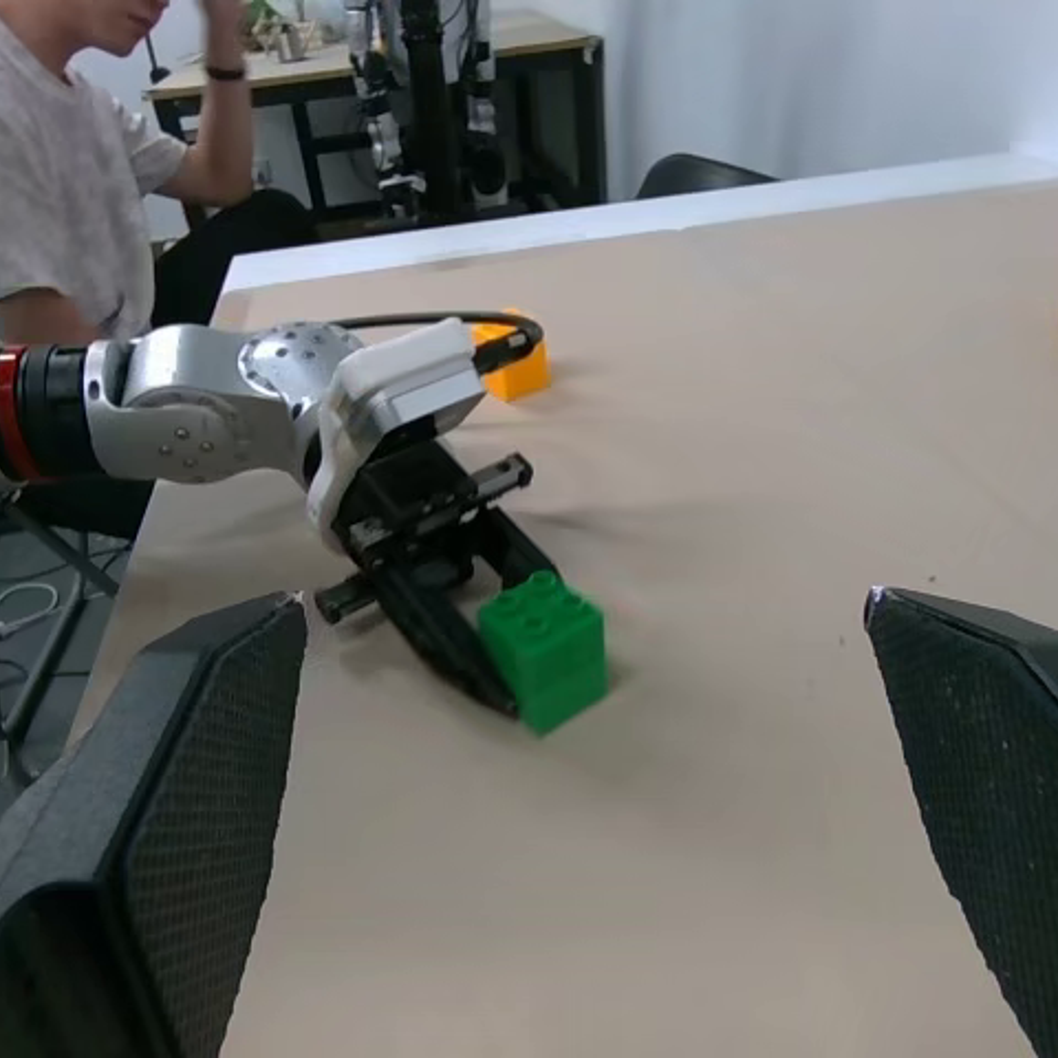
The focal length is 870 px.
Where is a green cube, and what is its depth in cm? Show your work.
Position in the image: (543, 633)
Edges: (520, 584), (584, 710)
Apparent span = sqrt((584 - 520)^2 + (710 - 584)^2) = 141 px
Actual span ≈ 5.0 cm
Depth = focal length * actual span / apparent span = 870 * 5.0 / 141 = 30.9 cm
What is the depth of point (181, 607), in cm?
37.8
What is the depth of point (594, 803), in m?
0.277
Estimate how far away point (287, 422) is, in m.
0.344
